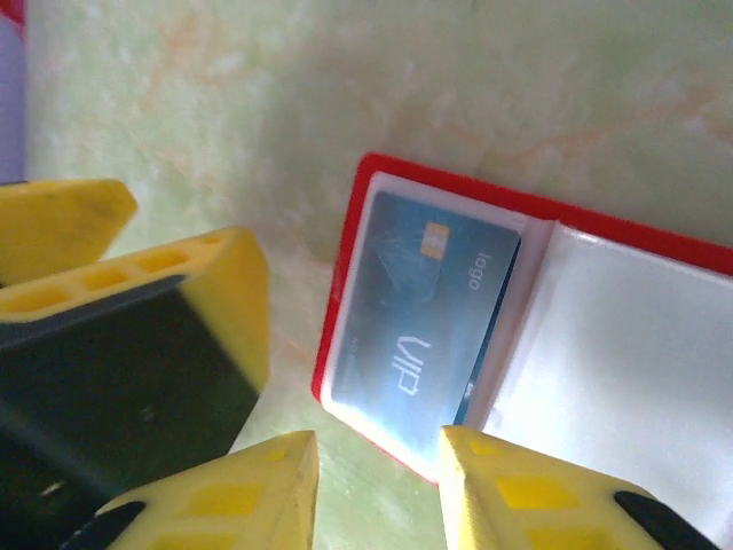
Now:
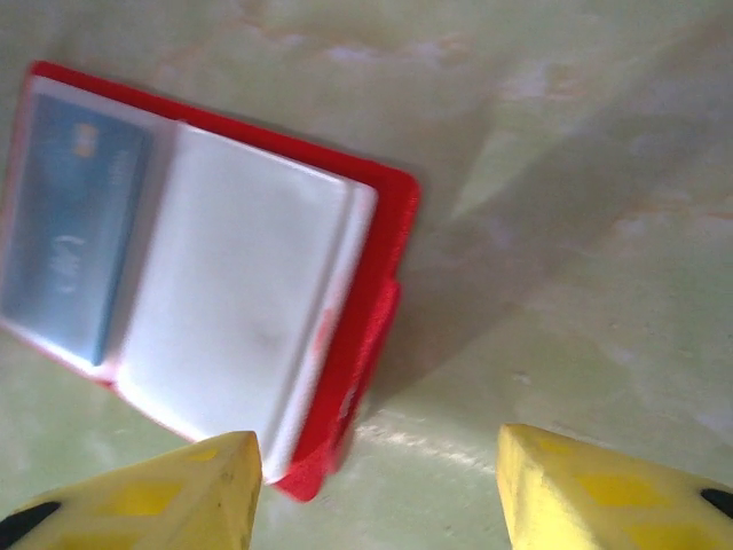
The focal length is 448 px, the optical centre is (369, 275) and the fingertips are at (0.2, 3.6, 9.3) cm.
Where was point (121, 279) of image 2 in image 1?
[475, 389]
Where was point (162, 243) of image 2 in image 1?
[525, 357]
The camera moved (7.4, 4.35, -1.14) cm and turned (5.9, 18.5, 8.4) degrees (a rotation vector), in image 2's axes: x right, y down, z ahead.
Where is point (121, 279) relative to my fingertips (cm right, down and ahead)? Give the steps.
Same point in image 1: (475, 389)
Lens distortion: small
With the camera's turn undone = (475, 389) rotated by (-5.9, -18.5, -8.4) degrees = (349, 429)
Disparity in x = 349 - 121 = 228 px
Pixels from centre = 349 - 369 = -20 px
Depth = (focal length * move right - pixels from centre * move ahead) / disparity = (448 * 7.4 - (-20) * (-1.14)) / 228 = (3315.2 - 22.8) / 228 = 3292.4 / 228 = 14.4 cm
Right of the camera = (x - centre x) * depth / focal length = (121 - 369) * 14.4 / 448 = -8.0 cm
Down from the camera = (y - centre y) * depth / focal length = (279 - 275) * 14.4 / 448 = 0.1 cm
From the fingertips = (right, down, depth) - fingertips = (-8.0, 0.1, 14.4) - (0.2, 3.6, 9.3) = (-8.2, -3.5, 5.1) cm
Between the fingers? no
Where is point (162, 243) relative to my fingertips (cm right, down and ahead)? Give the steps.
Same point in image 1: (525, 357)
Lens distortion: small
With the camera's turn undone = (525, 357) rotated by (-5.9, -18.5, -8.4) degrees = (390, 387)
Disparity in x = 390 - 162 = 228 px
Pixels from centre = 390 - 369 = 21 px
Depth = (focal length * move right - pixels from centre * move ahead) / disparity = (448 * 7.4 - 21 * (-1.14)) / 228 = (3315.2 - (-23.94)) / 228 = 3339.14 / 228 = 14.6 cm
Right of the camera = (x - centre x) * depth / focal length = (162 - 369) * 14.6 / 448 = -6.7 cm
Down from the camera = (y - centre y) * depth / focal length = (243 - 275) * 14.6 / 448 = -1.0 cm
From the fingertips = (right, down, depth) - fingertips = (-6.7, -1.0, 14.6) - (0.2, 3.6, 9.3) = (-6.9, -4.6, 5.3) cm
Between the fingers? no
